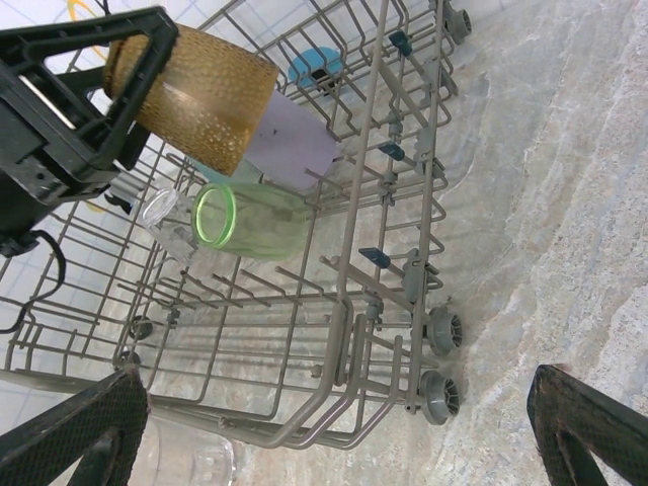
Question: If the amber cup at <193, 96> were turned to face away from the lavender cup at <295, 142>, which way would it face in the image, left or right?
A. right
B. left
Answer: B

Question: Would a student be correct in claiming the camera is closer to the lavender cup at <295, 142> than to the amber cup at <193, 96>?
A. no
B. yes
Answer: A

Question: From the camera's spot, on which side of the amber cup at <193, 96> should I tell someone to look for the lavender cup at <295, 142>, right or left?
A. left
B. right
Answer: B

